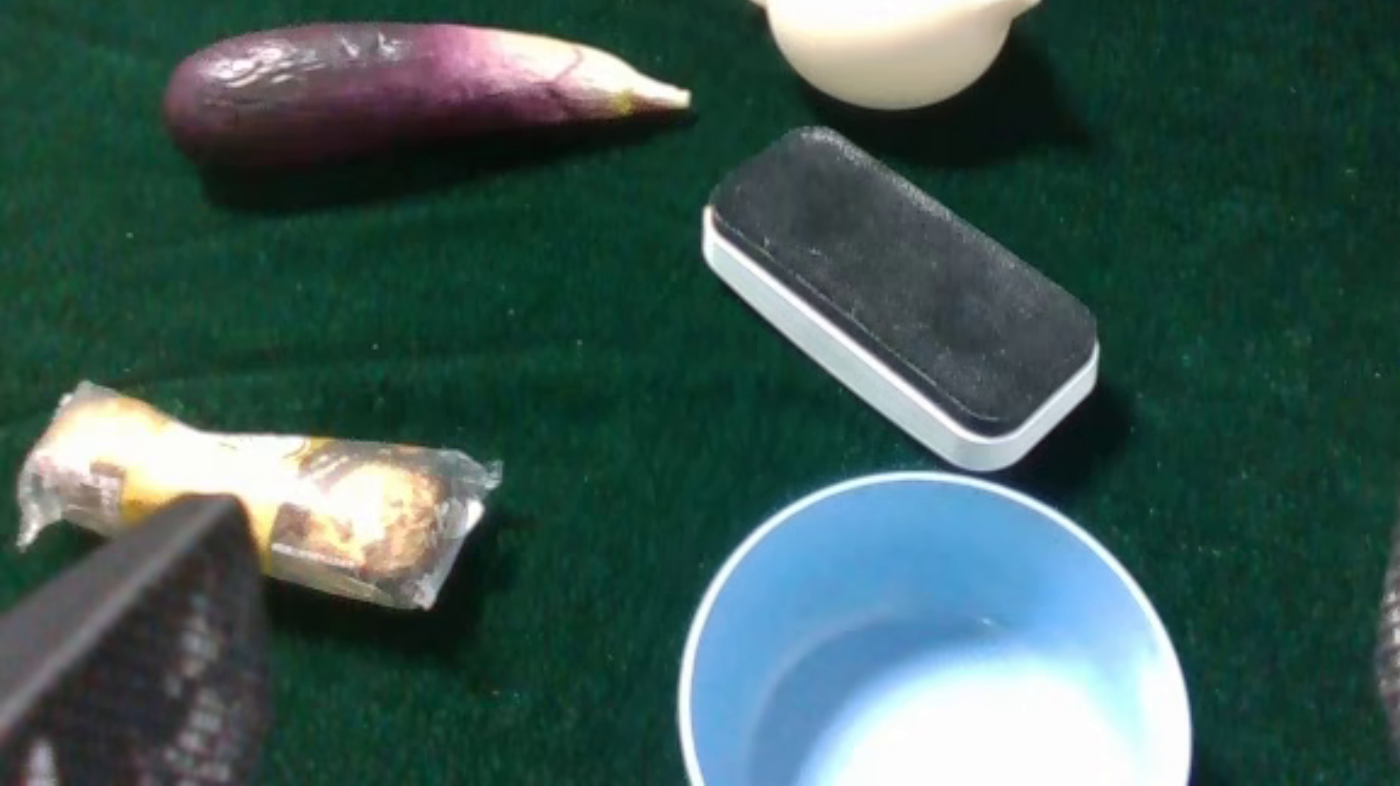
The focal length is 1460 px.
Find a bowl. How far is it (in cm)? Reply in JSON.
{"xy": [913, 627], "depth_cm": 39.0}
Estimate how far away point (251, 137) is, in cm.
49.0
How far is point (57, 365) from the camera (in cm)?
45.7
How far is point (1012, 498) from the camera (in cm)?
35.8
